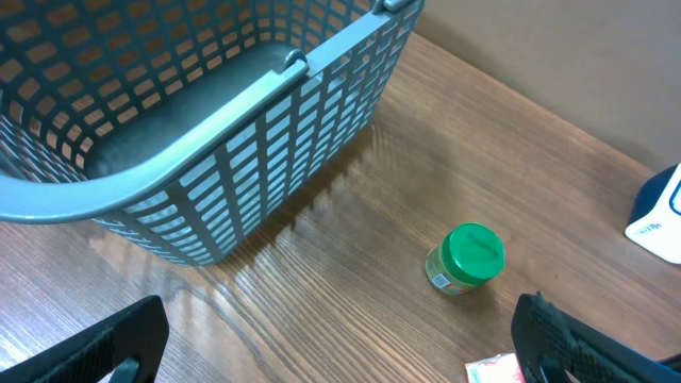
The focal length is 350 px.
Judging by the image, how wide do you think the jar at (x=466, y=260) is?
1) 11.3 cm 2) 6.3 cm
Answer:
2) 6.3 cm
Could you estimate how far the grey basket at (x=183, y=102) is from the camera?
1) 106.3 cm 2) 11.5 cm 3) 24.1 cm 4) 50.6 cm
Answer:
4) 50.6 cm
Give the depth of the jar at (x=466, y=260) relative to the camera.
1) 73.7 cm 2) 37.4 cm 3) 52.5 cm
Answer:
2) 37.4 cm
